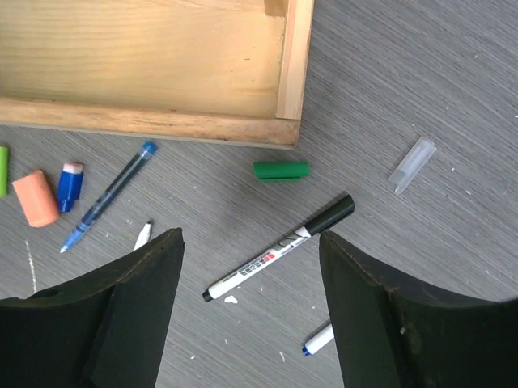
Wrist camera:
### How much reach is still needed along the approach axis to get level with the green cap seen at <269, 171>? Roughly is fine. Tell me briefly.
Approximately 87 mm.

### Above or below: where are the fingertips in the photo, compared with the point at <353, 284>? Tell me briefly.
The fingertips appear above the point at <353, 284> in the photo.

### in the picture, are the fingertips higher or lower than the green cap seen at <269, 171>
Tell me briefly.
In the picture, the fingertips appear lower than the green cap seen at <269, 171>.

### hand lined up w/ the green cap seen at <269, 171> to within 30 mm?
no

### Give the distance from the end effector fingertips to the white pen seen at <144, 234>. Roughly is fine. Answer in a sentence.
It measures 138 mm.

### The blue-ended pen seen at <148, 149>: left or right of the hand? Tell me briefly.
Hmm, left.

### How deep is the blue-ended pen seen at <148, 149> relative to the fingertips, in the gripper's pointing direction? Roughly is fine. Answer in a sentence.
The blue-ended pen seen at <148, 149> is 105 mm ahead.

